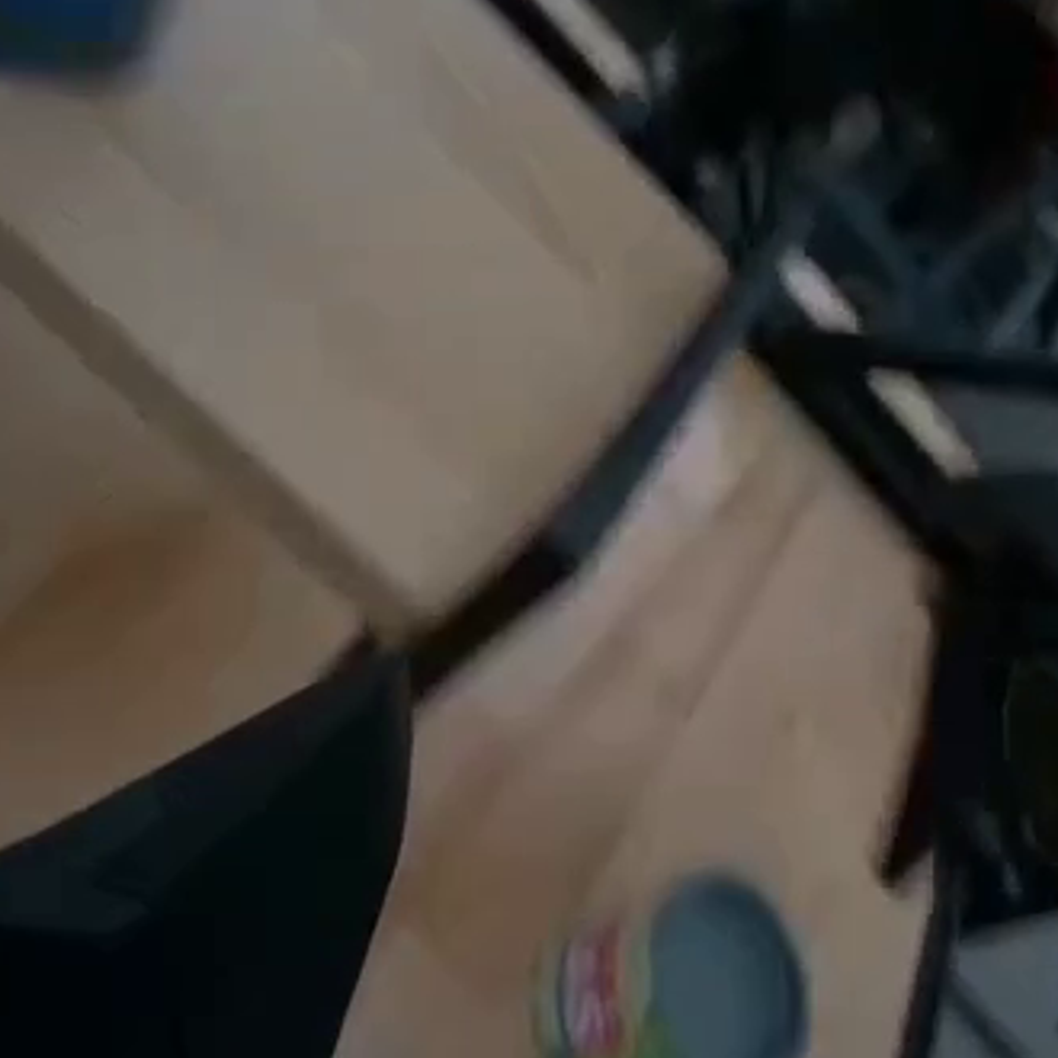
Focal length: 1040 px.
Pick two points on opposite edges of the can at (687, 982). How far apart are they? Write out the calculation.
Real size ≈ 8.2 cm
Endpoints: (540, 982), (803, 982)
Size in pixels = 803 - 540 = 263 px
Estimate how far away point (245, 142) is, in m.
0.210
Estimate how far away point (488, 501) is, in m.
0.203
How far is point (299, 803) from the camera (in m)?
0.076
